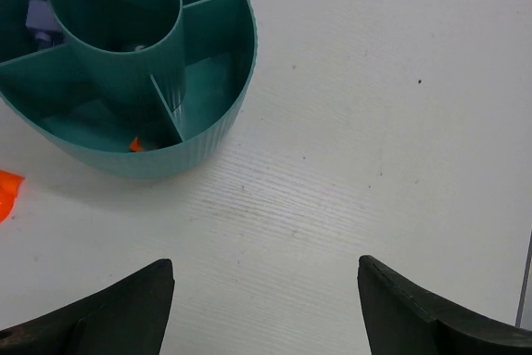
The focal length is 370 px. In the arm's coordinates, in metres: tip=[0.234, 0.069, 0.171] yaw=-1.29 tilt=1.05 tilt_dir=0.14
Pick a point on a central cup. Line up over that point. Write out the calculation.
Central cup: pixel (124, 36)
Spot straight below the gripper: (228, 271)
Gap right in the image ~ -0.080 m
Gap up in the image ~ 0.163 m
Image right, in the arm's axes = (cos(yaw), sin(yaw)) = (cos(-1.29), sin(-1.29)) = (0.277, -0.961)
Image up, in the arm's axes = (-sin(yaw), cos(yaw)) = (0.961, 0.277)
Move = gap right * image right + gap up * image up = -0.080 * (0.277, -0.961) + 0.163 * (0.961, 0.277) = (0.134, 0.122) m
Target = tip + move = (0.234, 0.069) + (0.134, 0.122) = (0.368, 0.191) m
Distance to move = sqrt(0.134**2 + 0.122**2) = 0.181 m
Lined up already (within 0.02 m)? 0.181 >= 0.02, so no
